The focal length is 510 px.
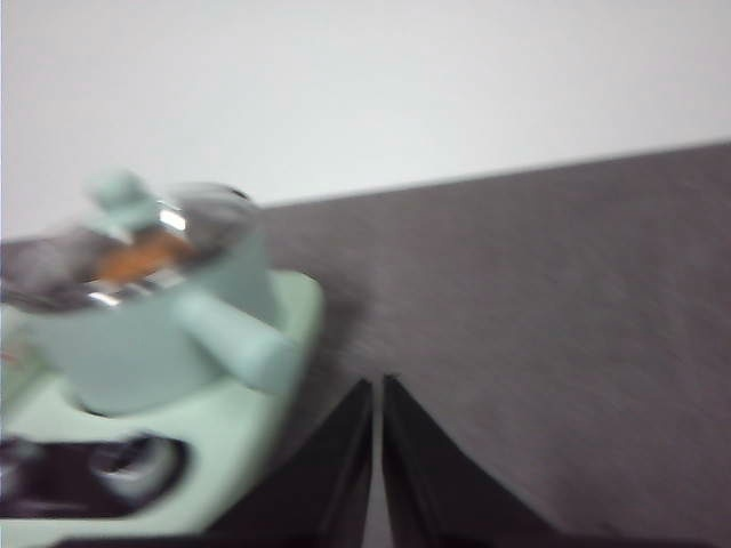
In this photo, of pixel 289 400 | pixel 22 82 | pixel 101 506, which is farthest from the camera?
pixel 22 82

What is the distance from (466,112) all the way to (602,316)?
0.374 m

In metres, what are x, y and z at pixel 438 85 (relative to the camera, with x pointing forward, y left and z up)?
(0.671, -0.082, 0.244)

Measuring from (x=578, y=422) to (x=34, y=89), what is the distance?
81.2 centimetres

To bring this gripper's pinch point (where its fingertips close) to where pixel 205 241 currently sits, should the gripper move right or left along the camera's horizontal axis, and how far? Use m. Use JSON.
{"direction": "left", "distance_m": 0.103}

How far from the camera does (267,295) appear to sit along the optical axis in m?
0.369

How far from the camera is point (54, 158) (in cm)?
78.5

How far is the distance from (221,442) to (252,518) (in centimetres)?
23.9

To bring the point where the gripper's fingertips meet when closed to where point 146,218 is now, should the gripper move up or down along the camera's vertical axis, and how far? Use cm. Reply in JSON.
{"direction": "up", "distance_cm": 6.4}

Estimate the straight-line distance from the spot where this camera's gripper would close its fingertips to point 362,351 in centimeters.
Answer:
30.7

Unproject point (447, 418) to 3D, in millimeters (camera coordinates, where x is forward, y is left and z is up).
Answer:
(349, -49, -99)

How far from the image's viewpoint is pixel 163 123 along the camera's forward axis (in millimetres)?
739

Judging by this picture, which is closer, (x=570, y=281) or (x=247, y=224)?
(x=247, y=224)

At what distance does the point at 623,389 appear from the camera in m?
0.344

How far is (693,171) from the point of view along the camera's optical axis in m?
0.610

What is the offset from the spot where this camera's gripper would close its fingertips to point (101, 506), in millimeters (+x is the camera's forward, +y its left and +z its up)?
(142, 142, -91)

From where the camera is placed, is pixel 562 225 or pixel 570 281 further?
pixel 562 225

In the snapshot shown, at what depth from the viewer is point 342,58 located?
2.191ft

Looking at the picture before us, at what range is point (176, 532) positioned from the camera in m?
0.246

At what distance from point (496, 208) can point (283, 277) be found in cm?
29.9

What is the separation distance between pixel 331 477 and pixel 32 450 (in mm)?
295

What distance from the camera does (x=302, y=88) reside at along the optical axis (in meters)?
0.692

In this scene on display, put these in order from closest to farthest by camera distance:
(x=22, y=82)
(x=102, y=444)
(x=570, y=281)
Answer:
(x=102, y=444) < (x=570, y=281) < (x=22, y=82)

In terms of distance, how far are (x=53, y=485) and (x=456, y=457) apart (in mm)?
288

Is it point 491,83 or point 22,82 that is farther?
point 22,82

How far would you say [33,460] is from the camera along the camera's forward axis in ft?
0.958

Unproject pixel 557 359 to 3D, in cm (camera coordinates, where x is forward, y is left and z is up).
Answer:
(37.9, -13.4, -6.4)
